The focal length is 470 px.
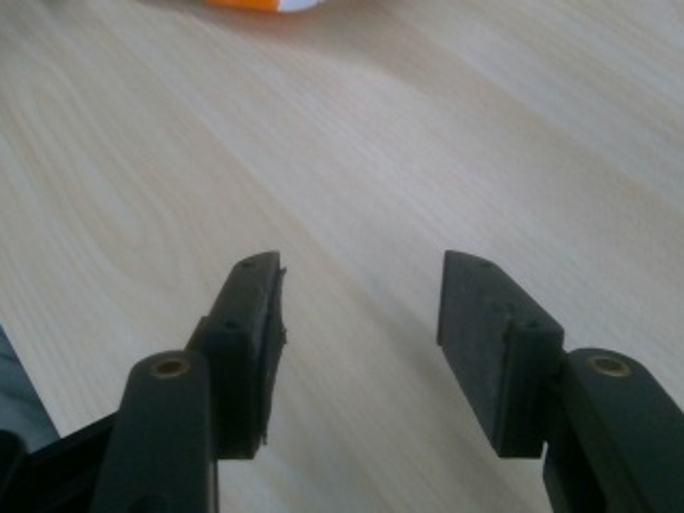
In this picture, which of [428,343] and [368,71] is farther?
[368,71]

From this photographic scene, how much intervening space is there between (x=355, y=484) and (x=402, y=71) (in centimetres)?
14.0

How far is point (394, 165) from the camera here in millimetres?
161

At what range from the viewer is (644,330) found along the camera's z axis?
133 millimetres

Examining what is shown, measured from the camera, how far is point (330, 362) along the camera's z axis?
146 mm

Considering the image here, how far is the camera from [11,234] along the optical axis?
0.594ft

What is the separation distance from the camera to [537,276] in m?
0.142

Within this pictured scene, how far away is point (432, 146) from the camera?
16.1 centimetres

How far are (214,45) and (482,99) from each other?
0.361ft

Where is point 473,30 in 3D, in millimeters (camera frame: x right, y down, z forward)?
(48, -82, 171)

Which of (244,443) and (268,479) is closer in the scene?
(244,443)

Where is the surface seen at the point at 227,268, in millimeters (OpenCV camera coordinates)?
(-40, 4, 161)

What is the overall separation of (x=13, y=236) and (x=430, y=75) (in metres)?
0.174

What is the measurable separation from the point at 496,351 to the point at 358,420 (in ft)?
0.245

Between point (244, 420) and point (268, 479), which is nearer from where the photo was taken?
point (244, 420)

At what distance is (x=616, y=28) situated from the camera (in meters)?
0.160

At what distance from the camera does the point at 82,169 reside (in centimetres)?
18.4
